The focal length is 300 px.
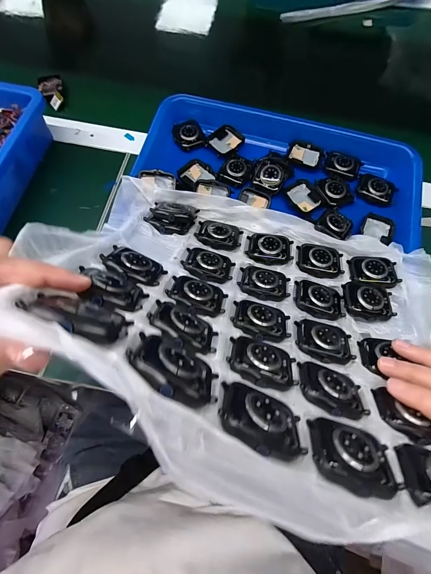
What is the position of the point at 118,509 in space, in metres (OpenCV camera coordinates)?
(-0.087, 0.199, 0.263)

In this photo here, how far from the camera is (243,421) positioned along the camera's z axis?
14.3cm

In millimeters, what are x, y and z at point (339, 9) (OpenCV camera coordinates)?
(217, -485, 517)

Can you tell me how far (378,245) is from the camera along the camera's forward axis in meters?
0.32

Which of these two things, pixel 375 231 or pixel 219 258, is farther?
pixel 375 231

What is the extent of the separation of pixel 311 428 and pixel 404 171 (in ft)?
1.11

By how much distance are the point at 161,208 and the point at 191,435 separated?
235mm

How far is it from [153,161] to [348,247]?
0.794 feet

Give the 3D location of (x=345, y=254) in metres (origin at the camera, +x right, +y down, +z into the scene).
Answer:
(0.137, -0.034, 0.313)

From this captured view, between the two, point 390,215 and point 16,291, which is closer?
point 16,291

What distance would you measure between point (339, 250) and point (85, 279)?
256 millimetres

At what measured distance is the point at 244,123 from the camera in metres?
0.38

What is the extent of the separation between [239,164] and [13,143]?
254mm

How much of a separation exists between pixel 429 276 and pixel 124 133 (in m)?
0.41

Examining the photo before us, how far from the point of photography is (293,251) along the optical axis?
30.9cm

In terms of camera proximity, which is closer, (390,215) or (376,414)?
(376,414)

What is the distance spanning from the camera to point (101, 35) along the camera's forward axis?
127.4cm

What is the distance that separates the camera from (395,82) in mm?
723

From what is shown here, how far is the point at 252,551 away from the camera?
9.56 inches

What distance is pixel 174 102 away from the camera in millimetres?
369

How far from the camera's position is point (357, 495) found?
0.14m

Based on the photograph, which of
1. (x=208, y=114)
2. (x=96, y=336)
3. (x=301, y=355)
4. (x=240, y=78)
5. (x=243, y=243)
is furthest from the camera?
(x=240, y=78)

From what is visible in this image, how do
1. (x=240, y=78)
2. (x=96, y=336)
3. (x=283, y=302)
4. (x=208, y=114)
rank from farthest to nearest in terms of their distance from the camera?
1. (x=240, y=78)
2. (x=208, y=114)
3. (x=283, y=302)
4. (x=96, y=336)
